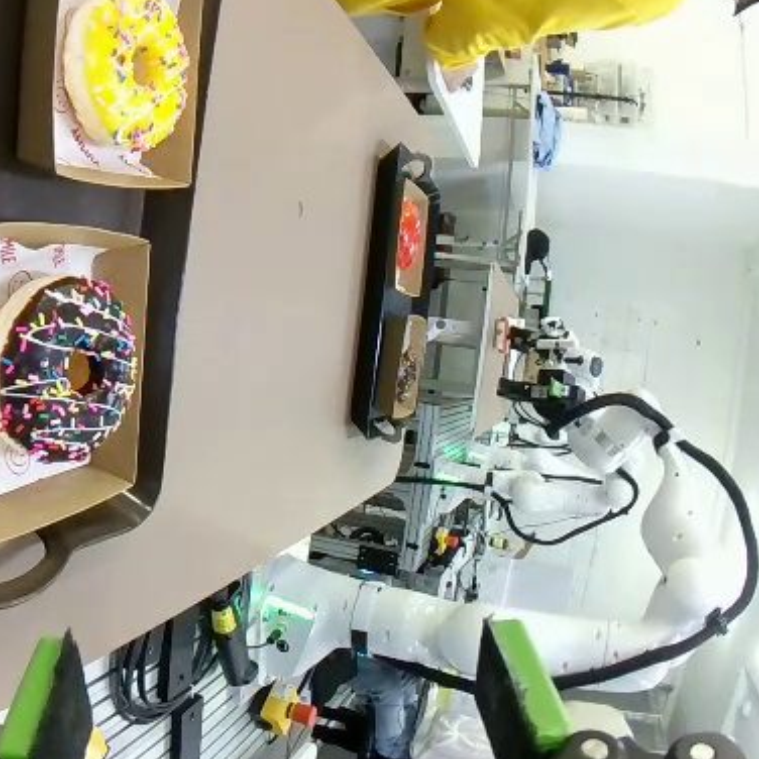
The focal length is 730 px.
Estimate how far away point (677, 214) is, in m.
4.154
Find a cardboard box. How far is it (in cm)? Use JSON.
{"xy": [25, 509], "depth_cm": 34.9}
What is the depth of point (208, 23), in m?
0.429
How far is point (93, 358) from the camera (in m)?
0.360
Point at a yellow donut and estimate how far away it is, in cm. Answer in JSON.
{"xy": [124, 49], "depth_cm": 33.9}
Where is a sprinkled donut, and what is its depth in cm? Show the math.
Location: (61, 362)
Opposite edges: (58, 277), (58, 461)
Apparent size = 461 - 277 = 184 px
Physical size ≈ 9.1 cm
Distance from the camera = focal length · physical size / apparent size = 730 · 9.1 / 184 = 36.1 cm
